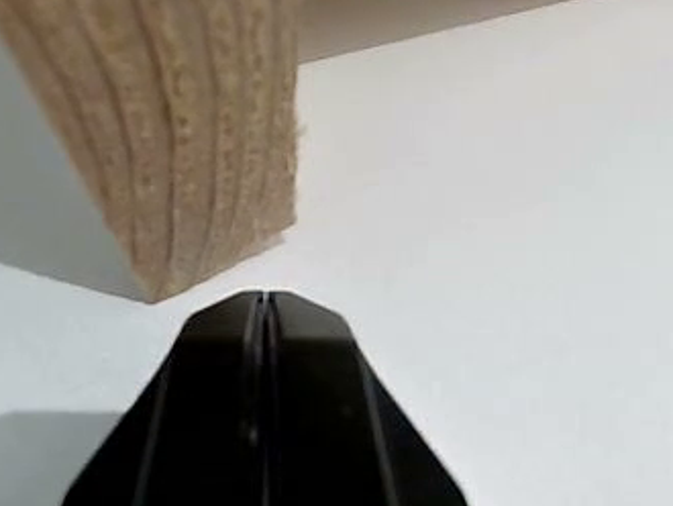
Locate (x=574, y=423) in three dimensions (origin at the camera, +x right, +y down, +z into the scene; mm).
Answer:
(42, 31, 117)

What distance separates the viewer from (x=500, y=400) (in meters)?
0.12

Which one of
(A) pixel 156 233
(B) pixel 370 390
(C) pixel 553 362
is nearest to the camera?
(B) pixel 370 390

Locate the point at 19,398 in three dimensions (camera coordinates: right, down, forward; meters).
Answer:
(-0.054, 0.025, 0.100)

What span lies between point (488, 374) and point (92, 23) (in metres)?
0.09

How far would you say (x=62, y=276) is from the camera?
11.2cm

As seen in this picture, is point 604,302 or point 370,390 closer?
point 370,390

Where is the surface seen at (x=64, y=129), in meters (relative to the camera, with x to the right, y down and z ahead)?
(-0.036, -0.016, 0.079)

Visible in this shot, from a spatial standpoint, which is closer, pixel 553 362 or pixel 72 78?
pixel 72 78

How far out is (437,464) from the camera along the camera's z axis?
0.07 metres

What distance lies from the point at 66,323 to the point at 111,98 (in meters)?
0.05

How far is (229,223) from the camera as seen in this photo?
109 mm

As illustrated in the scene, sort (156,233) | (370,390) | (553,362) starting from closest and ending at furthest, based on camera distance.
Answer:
(370,390)
(156,233)
(553,362)

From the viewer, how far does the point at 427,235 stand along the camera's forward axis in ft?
0.44

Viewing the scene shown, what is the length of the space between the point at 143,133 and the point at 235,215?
2.7cm

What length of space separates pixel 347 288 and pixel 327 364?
1.95 inches

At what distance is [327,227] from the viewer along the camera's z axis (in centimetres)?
12.9

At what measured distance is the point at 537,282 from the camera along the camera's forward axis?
0.13 meters

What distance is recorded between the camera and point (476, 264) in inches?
5.19

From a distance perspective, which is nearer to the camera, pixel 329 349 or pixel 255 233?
pixel 329 349

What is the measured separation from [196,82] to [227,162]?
0.02 m

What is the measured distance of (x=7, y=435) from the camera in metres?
0.10

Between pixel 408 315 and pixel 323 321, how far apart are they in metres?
0.04
